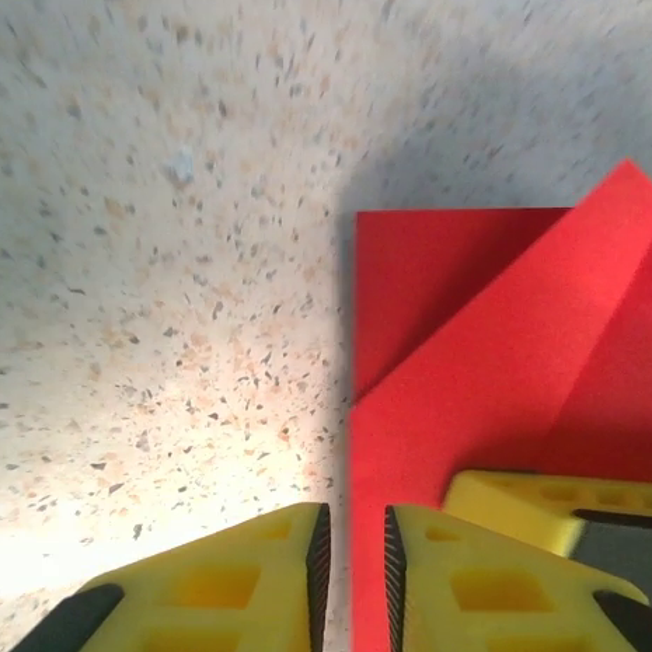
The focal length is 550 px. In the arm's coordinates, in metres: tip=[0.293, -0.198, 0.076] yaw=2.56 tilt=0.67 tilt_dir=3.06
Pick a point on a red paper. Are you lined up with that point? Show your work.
Red paper: pixel (519, 358)
Where the gripper would land if lowered straight down: (214, 416)
Offset right in the image ≈ 0.066 m
Offset up in the image ≈ 0.017 m
Image right, in the arm's axes = (cos(yaw), sin(yaw)) = (cos(2.56), sin(2.56)) = (-0.836, 0.549)
Image up, in the arm's axes = (-sin(yaw), cos(yaw)) = (-0.549, -0.836)
Move = offset right × image right + offset up × image up = 0.066 × (-0.836, 0.549) + 0.017 × (-0.549, -0.836) = (-0.065, 0.022) m
New position = tip + move = (0.293, -0.198) + (-0.065, 0.022) = (0.228, -0.176) m
Length of the move = √((-0.065)² + 0.022²) = 0.069 m
Lined up (within 0.02 m)? 0.069 ≥ 0.02, so no
